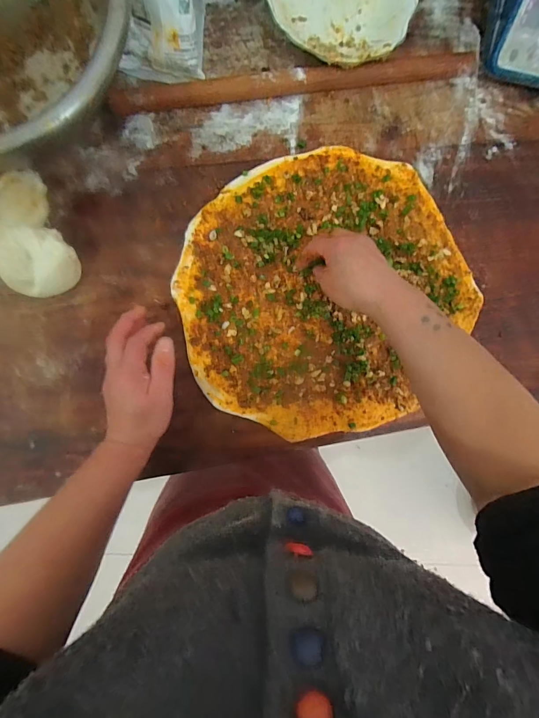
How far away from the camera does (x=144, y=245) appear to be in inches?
17.32

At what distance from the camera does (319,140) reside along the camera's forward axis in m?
0.473

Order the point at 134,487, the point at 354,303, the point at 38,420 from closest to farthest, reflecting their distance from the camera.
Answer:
the point at 354,303
the point at 38,420
the point at 134,487

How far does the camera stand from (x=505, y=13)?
1.482 feet

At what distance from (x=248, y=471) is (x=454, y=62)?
0.672 metres

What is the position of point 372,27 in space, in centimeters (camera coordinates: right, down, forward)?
(13.5, -43.6, 46.4)

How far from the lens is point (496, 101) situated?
19.96 inches

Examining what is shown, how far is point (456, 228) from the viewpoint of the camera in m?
0.502

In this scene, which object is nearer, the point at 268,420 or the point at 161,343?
the point at 161,343

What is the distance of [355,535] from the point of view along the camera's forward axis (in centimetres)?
25.5

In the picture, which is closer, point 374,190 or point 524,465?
point 524,465

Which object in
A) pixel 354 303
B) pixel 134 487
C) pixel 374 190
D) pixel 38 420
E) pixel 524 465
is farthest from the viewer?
pixel 134 487

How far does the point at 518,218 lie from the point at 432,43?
0.273 metres

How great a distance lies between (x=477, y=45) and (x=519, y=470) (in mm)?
584

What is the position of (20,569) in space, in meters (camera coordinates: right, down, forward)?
(-0.186, 0.157, 0.264)

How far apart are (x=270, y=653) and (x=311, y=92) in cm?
57.0

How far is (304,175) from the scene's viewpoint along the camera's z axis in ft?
1.517

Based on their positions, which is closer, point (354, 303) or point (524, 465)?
point (524, 465)

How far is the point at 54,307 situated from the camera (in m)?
0.427

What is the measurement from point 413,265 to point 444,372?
0.767 feet

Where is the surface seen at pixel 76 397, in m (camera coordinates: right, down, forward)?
(-0.234, 0.047, 0.428)

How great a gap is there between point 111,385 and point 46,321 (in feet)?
0.500

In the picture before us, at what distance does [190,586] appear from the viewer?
7.31 inches
